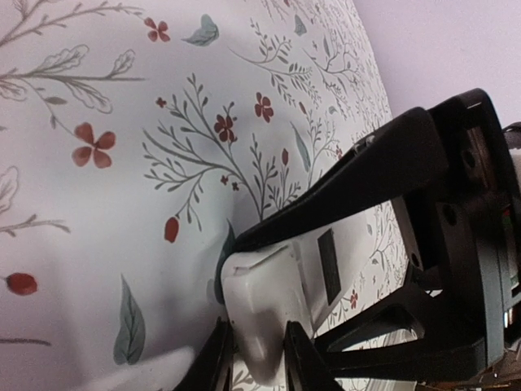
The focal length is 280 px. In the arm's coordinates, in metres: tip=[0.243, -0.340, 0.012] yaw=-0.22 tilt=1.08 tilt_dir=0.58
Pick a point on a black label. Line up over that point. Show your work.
Black label: pixel (326, 240)
Where the gripper would land: (258, 335)
Gap right in the picture ≈ 0.051 m
Gap up in the picture ≈ 0.038 m
Picture right, in the arm's axes = (cos(yaw), sin(yaw)) = (cos(-0.22), sin(-0.22)) = (0.976, -0.218)
Picture up, in the arm's axes = (-sin(yaw), cos(yaw)) = (0.218, 0.976)
Move = gap right × picture right + gap up × picture up = 0.051 × (0.976, -0.218) + 0.038 × (0.218, 0.976) = (0.058, 0.026) m
Target = tip + move = (0.243, -0.340) + (0.058, 0.026) = (0.301, -0.314) m
Distance to move = √(0.058² + 0.026²) = 0.064 m
Already lined up (within 0.02 m)? 0.064 ≥ 0.02, so no
